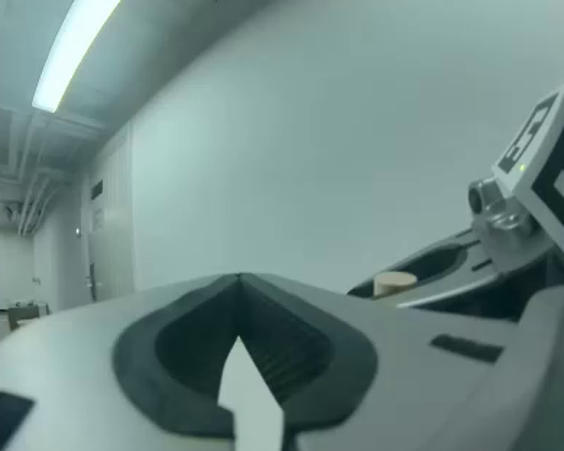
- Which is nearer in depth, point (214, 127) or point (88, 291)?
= point (214, 127)
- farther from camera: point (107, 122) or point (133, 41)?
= point (107, 122)
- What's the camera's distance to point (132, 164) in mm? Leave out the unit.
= 751
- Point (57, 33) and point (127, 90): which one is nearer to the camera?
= point (57, 33)
